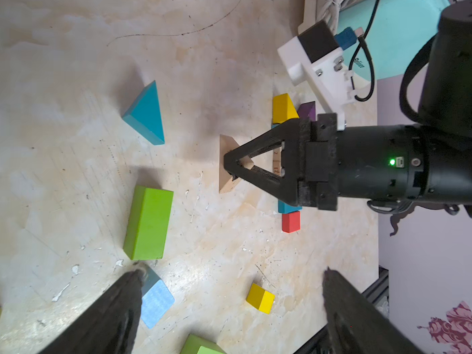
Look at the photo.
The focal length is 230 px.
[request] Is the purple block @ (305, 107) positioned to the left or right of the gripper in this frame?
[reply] right
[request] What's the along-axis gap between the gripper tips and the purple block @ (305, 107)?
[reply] 33.5 cm
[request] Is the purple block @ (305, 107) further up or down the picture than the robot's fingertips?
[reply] up
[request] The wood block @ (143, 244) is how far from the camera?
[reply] 20.3 cm
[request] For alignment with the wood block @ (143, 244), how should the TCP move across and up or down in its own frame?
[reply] left by 7.5 cm, down by 6.9 cm
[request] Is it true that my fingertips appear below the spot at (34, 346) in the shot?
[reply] no
